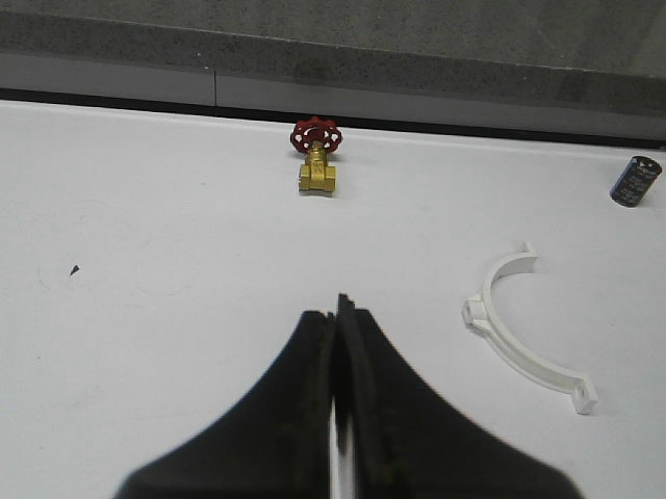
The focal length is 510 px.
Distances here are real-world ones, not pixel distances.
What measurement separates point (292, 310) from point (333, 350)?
28.3 centimetres

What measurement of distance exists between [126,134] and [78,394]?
290 mm

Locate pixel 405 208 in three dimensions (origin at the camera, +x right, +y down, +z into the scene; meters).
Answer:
(0.069, -0.017, 0.494)

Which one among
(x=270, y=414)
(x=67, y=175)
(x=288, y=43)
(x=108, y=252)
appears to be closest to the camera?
(x=270, y=414)

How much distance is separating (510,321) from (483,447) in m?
0.36

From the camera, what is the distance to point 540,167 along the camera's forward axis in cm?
57.2

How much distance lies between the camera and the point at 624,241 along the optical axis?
49.6cm

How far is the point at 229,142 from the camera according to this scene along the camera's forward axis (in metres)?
0.54

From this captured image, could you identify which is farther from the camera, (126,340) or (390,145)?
(390,145)

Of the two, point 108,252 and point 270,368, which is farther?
point 108,252

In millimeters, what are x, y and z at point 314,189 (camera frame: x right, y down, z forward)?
(-19, -36, 496)

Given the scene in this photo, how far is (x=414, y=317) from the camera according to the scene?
0.40m

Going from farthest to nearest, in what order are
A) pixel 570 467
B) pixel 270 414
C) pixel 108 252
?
pixel 108 252 > pixel 570 467 > pixel 270 414

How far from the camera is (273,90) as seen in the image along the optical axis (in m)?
0.56

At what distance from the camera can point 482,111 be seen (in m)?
0.58

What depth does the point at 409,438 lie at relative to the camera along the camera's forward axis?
69mm

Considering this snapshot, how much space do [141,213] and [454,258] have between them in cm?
27.6

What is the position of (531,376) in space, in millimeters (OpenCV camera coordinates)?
(141, 108, 367)

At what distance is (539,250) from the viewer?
47.3cm

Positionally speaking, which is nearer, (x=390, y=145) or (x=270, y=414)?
(x=270, y=414)

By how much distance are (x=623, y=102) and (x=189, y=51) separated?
47.0cm

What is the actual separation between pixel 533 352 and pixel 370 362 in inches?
12.19

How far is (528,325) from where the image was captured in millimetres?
406
